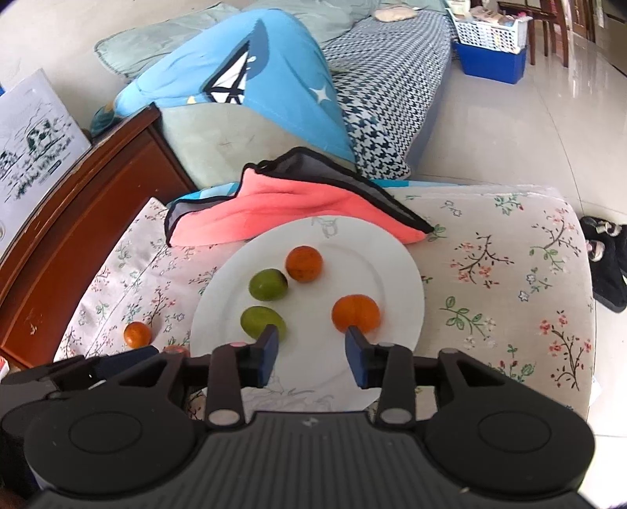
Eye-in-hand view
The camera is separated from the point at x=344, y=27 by 93.5 cm.
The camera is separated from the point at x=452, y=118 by 96.1 cm.
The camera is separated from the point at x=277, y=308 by 25.1 cm.
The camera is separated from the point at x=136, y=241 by 39.7 cm.
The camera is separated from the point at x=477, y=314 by 19.1 cm.
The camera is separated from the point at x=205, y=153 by 43.5 cm.
